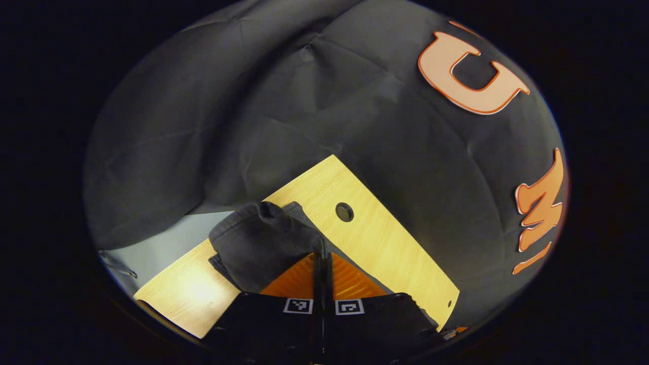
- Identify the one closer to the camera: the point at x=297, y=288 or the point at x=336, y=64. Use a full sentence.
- Weighing the point at x=297, y=288 against the point at x=336, y=64 for camera distance, the nearer is the point at x=297, y=288.
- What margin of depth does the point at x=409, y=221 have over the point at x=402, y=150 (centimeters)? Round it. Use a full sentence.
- The depth of the point at x=409, y=221 exceeds that of the point at x=402, y=150 by 9 centimeters.
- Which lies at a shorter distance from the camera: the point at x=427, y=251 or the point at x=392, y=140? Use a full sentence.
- Between the point at x=427, y=251 and the point at x=392, y=140, the lens is nearest to the point at x=392, y=140.
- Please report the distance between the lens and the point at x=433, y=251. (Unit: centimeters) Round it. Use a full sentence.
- The point at x=433, y=251 lies at roughly 44 centimeters from the camera.
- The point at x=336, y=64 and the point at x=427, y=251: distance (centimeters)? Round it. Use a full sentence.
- The straight-line distance between the point at x=336, y=64 and the point at x=427, y=251 is 74 centimeters.
